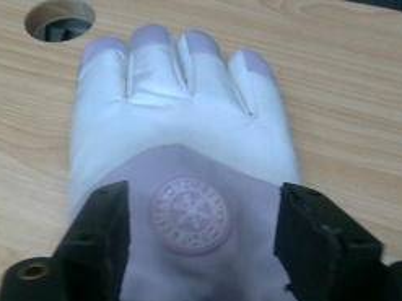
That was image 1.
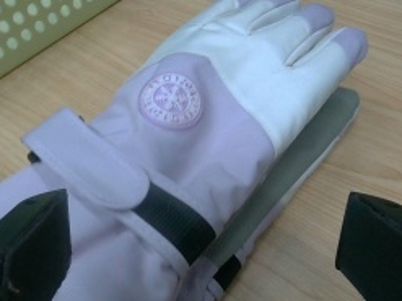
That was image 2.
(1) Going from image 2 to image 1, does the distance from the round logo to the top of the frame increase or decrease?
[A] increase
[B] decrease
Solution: A
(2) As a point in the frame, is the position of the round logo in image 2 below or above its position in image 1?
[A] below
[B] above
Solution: B
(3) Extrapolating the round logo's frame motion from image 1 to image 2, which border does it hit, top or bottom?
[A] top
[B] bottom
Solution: A
